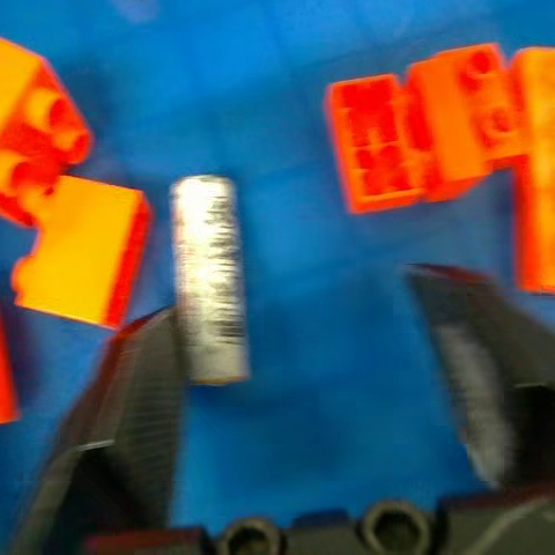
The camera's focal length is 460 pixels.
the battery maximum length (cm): 4.9
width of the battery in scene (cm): 1.6
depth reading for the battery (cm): 10.5
